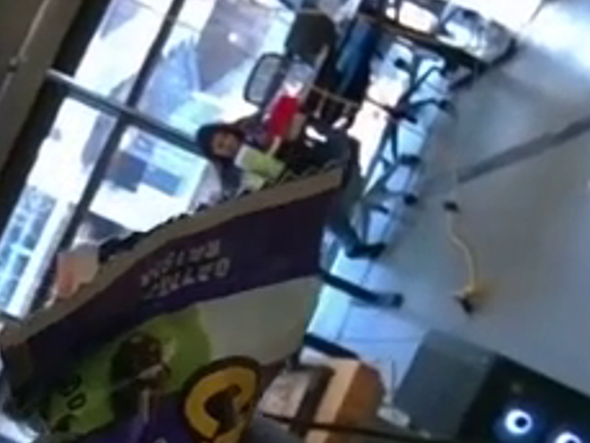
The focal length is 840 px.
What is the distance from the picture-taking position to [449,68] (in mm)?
4922

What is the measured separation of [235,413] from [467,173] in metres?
4.19

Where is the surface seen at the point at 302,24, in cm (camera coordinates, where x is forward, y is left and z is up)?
(472.5, -1.2, 104.9)

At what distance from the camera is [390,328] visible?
13.242 ft

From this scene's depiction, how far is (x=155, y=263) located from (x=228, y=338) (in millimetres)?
11

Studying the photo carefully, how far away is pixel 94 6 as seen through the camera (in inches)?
187.67

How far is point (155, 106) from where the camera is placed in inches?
188.95

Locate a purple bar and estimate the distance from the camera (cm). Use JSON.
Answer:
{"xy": [181, 343], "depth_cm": 8.9}

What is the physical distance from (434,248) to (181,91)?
5.602 feet

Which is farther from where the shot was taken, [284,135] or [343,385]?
[284,135]

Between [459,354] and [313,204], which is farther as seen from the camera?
[459,354]

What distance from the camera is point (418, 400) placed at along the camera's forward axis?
2161 millimetres

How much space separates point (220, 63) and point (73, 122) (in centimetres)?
89.4

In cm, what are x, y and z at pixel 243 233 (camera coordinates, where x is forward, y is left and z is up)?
(9.0, 0.6, -0.1)

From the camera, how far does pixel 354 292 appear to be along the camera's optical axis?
474.4cm

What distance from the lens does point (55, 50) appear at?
15.513 ft

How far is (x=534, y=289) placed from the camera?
303.1cm

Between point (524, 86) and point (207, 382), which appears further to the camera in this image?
point (524, 86)
